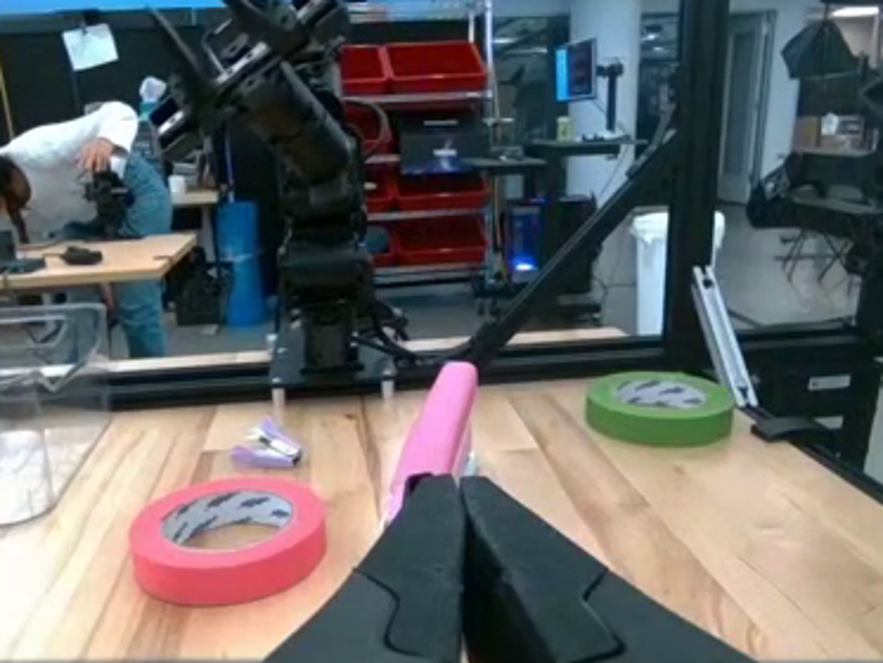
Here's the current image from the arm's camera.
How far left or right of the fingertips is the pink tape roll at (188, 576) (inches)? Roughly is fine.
Estimate: 5 inches left.
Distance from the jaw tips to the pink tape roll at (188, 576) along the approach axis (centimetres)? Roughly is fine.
27 centimetres ahead.
